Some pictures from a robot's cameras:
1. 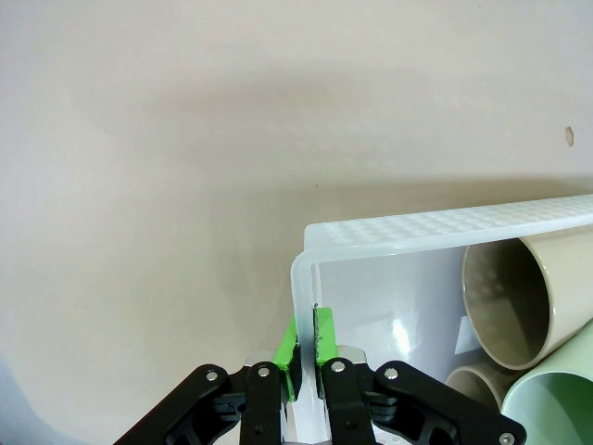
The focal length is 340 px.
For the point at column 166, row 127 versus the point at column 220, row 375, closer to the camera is the point at column 220, row 375.
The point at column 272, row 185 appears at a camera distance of 208 mm.
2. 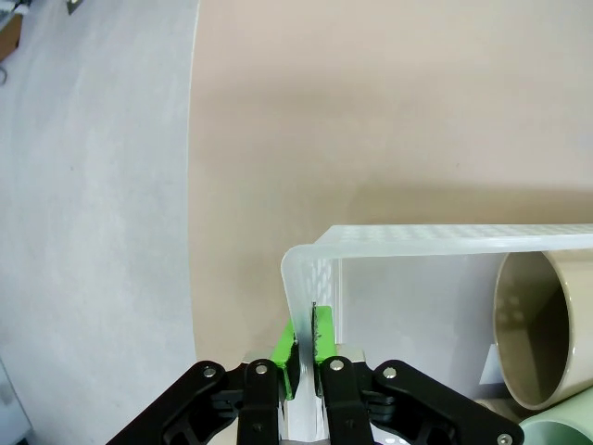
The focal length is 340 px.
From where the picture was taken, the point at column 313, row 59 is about 182 mm away.
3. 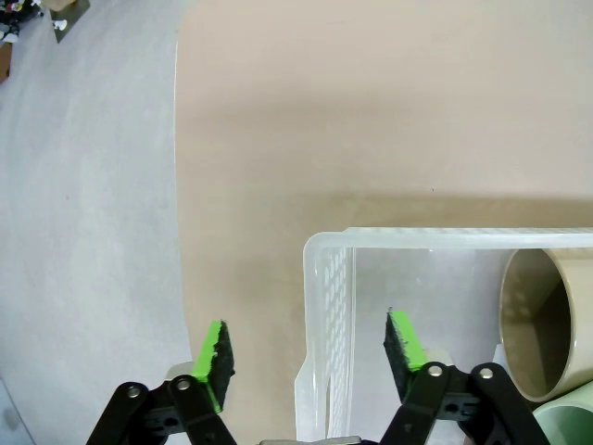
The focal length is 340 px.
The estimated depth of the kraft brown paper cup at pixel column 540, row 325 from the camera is 172 mm.
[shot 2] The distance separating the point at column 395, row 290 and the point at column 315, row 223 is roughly 67 mm.
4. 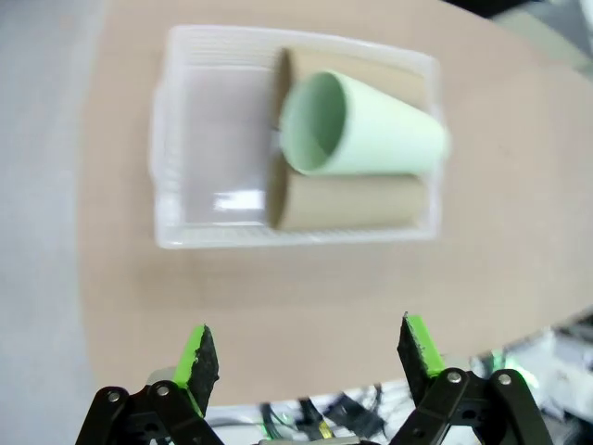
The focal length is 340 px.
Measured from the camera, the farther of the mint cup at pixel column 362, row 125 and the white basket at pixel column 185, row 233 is the white basket.
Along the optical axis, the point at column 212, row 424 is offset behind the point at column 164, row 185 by 160 mm.
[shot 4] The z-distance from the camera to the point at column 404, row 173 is 343 mm.
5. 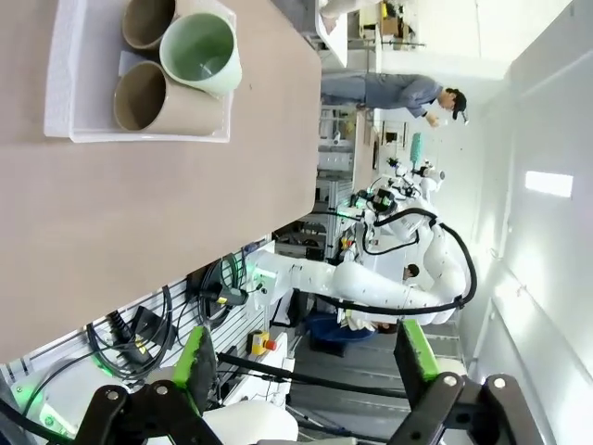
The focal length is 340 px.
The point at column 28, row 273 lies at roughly 270 mm from the camera.
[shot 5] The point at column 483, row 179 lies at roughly 4366 mm from the camera.
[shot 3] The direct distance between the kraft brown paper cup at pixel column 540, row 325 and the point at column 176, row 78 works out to 300 mm.
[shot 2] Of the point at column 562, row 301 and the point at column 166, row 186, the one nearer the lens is the point at column 562, row 301.
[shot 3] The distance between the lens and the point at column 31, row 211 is 1388 mm.
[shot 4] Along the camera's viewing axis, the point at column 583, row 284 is 580 mm out.
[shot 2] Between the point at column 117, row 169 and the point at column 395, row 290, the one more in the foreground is the point at column 395, row 290.
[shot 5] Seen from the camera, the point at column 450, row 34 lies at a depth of 3431 mm.
